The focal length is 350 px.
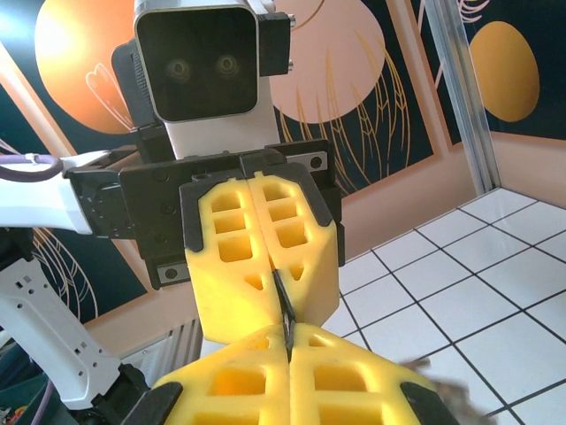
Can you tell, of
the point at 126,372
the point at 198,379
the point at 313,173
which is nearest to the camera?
the point at 198,379

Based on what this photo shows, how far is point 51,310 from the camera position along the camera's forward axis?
1.347 feet

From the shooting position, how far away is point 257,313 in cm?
9.8

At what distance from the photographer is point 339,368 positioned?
70 millimetres

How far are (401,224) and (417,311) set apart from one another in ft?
0.952

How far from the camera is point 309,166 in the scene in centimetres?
17.5

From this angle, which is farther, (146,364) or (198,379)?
(146,364)

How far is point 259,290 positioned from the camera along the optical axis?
0.326 feet

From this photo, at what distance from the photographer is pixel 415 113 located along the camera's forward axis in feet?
2.373

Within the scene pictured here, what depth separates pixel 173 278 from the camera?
0.581 ft

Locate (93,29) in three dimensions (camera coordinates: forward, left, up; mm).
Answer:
(603, 331, 325)

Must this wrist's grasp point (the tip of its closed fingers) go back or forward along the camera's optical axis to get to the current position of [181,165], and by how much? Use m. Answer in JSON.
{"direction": "forward", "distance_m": 0.057}

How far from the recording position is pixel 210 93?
0.465ft

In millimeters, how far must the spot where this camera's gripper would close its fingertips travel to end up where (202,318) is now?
35

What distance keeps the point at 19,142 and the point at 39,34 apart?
19.6 centimetres

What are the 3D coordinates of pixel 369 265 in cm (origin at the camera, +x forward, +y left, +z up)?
(69.5, -17.2, -9.7)

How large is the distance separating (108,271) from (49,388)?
14.05 inches

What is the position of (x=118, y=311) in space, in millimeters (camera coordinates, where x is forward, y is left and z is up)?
(779, 367, -213)

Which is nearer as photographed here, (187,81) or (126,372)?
(187,81)

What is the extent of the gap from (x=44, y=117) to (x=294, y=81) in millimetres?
471

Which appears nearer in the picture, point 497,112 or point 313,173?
point 313,173

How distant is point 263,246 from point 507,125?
72.5 centimetres

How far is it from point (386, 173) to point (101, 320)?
71.2cm

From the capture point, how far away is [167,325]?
0.804 meters

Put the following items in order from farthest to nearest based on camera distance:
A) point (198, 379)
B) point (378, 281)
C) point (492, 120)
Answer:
point (492, 120) > point (378, 281) > point (198, 379)

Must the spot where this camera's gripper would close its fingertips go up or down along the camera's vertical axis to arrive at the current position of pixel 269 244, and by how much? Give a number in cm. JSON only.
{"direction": "up", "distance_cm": 2.5}

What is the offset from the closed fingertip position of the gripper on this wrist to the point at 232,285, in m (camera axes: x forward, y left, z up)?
(0.007, 0.017, 0.015)
